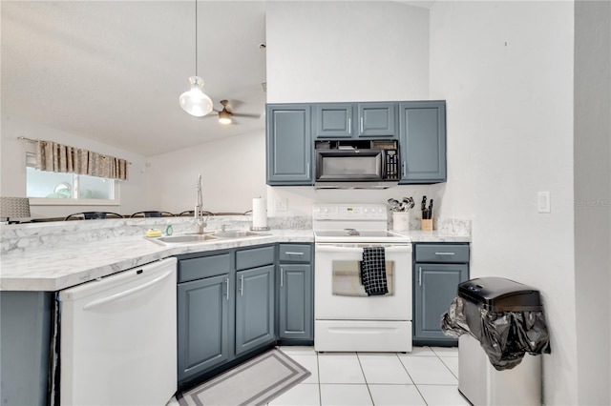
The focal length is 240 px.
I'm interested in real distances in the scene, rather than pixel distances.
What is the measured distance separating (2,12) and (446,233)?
4304 millimetres

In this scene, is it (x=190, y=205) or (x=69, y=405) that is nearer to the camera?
(x=69, y=405)

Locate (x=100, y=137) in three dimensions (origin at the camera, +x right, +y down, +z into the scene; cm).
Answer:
(-410, -131, 486)

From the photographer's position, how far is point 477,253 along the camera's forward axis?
1.79 m

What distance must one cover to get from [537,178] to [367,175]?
1118 millimetres

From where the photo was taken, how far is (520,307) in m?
1.24

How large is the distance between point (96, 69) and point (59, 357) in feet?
11.1

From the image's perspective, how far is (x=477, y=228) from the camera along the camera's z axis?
1.80m

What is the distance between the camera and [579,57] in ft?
3.75

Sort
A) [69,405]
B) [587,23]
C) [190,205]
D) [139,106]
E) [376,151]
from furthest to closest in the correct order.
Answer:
[190,205] > [139,106] > [376,151] > [587,23] > [69,405]

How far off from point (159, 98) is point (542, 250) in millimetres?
4659

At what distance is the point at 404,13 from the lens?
2521mm

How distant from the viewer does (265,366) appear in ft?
5.53

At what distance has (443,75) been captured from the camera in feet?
7.50

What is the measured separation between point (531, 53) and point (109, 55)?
151 inches

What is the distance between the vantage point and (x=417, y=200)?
251 cm

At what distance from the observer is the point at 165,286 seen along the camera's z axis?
130 cm

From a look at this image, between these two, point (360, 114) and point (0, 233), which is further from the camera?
point (360, 114)

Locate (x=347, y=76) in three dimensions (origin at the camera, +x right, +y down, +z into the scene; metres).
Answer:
(0.43, -1.32, 2.53)

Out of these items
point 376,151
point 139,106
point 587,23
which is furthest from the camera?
point 139,106

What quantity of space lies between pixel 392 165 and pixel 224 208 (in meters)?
5.10

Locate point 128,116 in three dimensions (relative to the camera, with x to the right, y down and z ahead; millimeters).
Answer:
(-3026, -1476, 4148)

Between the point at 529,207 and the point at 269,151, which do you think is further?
the point at 269,151
